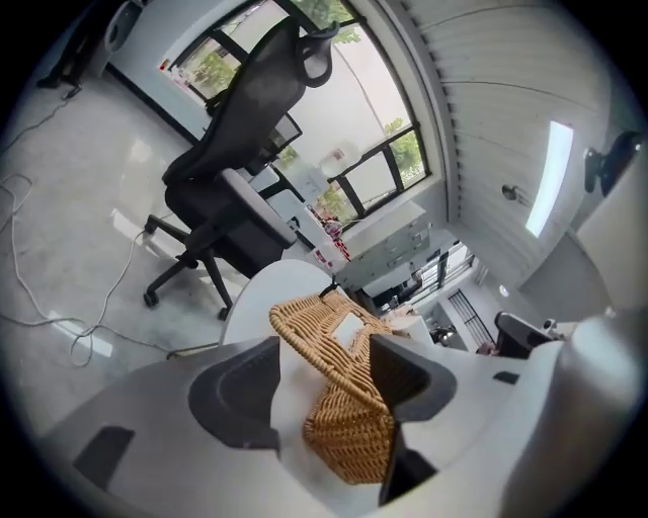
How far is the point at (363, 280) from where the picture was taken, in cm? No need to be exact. 279
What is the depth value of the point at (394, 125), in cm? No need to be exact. 172
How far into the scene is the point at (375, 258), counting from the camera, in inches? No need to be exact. 96
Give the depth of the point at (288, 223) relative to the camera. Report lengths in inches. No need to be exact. 72
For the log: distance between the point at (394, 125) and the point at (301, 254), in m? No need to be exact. 2.39
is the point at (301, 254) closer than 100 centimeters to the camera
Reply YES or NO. NO
